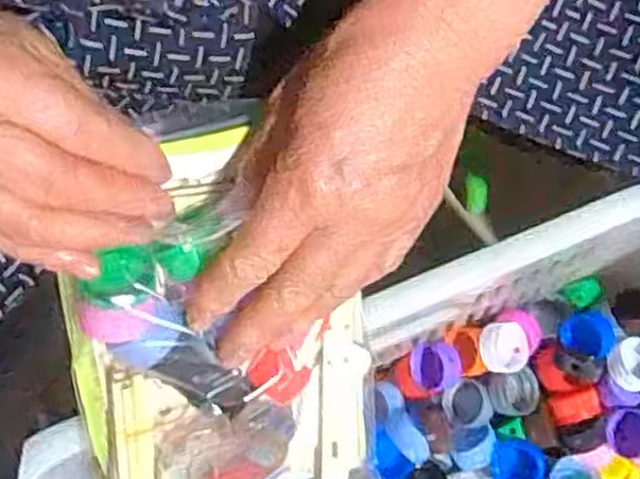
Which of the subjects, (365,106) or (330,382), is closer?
(365,106)

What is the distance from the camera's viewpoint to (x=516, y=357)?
505 mm

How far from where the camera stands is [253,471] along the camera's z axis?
1.280 ft

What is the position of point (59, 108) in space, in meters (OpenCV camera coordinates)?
(-0.091, -0.046, 0.281)

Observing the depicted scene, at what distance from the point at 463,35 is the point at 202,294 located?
0.475ft

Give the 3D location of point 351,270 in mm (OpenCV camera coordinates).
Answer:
(13, 13, 322)

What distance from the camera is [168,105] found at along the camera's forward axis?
1.146ft

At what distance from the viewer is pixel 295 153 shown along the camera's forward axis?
292 millimetres

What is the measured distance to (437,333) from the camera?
511 mm

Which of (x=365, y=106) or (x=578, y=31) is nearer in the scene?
(x=365, y=106)

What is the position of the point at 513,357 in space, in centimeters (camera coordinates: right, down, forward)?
(12.8, 7.8, 50.5)

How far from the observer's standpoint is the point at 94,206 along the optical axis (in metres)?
0.296

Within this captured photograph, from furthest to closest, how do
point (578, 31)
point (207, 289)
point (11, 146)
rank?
point (578, 31), point (207, 289), point (11, 146)

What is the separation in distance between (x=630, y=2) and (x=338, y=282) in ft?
0.624

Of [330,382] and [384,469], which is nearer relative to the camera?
[330,382]

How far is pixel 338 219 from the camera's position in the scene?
0.295 metres

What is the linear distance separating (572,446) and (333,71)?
13.06 inches

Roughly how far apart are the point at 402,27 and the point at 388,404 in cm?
29.3

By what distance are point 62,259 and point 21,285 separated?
0.030m

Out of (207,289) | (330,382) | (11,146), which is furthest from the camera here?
(330,382)

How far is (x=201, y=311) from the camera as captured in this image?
327 millimetres

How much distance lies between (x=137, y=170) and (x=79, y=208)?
0.029 m

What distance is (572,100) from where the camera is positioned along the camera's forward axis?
361mm
